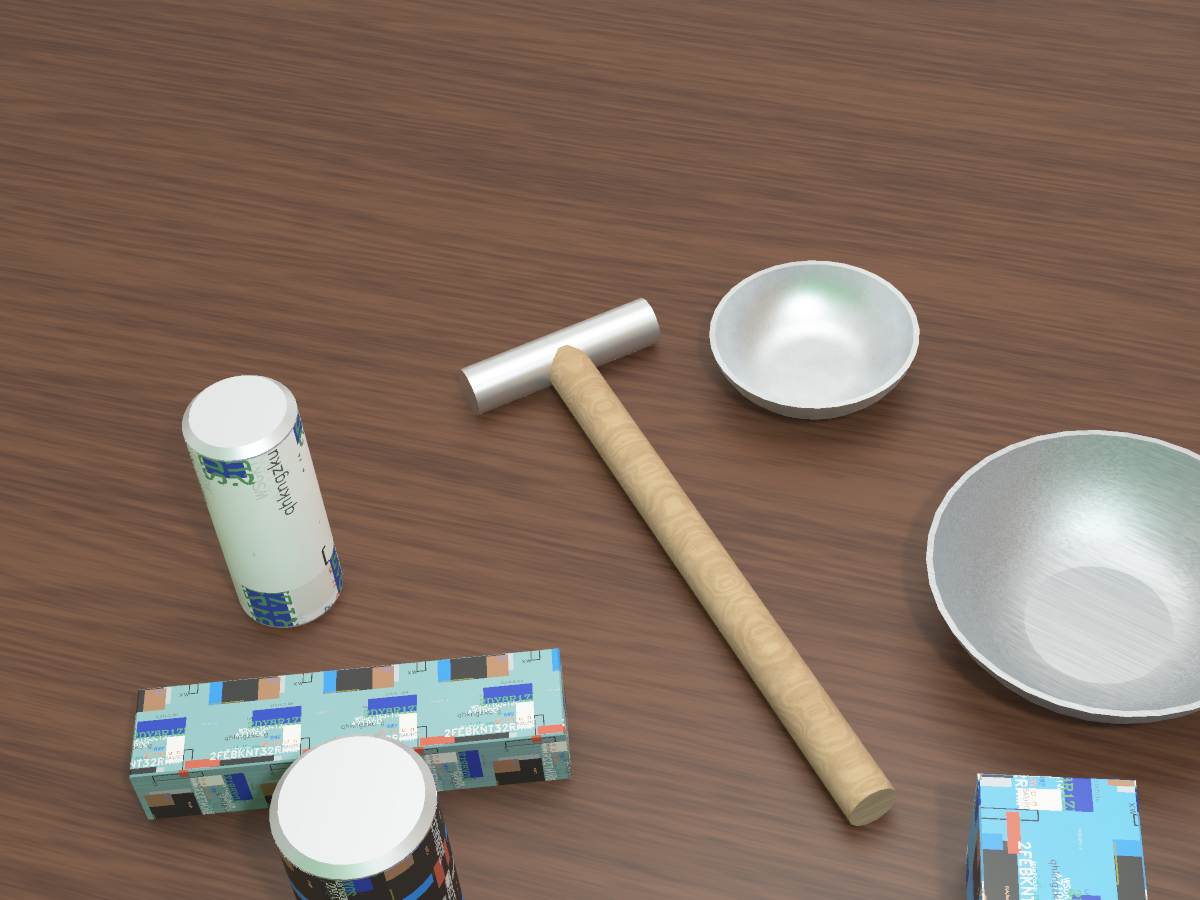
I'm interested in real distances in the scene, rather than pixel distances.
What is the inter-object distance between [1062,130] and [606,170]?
27.8cm

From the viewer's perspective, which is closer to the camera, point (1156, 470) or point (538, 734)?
point (538, 734)

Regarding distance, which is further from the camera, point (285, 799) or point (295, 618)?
point (295, 618)

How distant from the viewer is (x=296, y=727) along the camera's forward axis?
88.7 cm

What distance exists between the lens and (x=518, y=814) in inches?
35.14

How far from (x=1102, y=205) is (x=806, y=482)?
0.904 feet

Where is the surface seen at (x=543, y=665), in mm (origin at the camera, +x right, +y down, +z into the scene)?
(-26, 100, 901)

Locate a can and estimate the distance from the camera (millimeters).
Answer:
(264,499), 897 millimeters

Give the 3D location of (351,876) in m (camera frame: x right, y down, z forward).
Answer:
(-0.095, 0.162, 0.742)

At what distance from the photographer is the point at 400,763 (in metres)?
0.771

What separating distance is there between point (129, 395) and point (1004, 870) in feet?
1.847

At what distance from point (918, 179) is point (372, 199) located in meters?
0.330

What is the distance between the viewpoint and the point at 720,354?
1.043 metres

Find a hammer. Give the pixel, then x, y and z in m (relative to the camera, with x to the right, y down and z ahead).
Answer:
[685, 537], at (0.042, 0.043, 0.963)

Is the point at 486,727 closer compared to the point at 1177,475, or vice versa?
the point at 486,727

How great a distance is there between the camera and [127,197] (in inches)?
47.41

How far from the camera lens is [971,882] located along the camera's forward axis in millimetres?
825

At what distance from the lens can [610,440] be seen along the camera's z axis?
39.79 inches

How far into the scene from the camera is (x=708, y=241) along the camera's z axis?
114.1cm
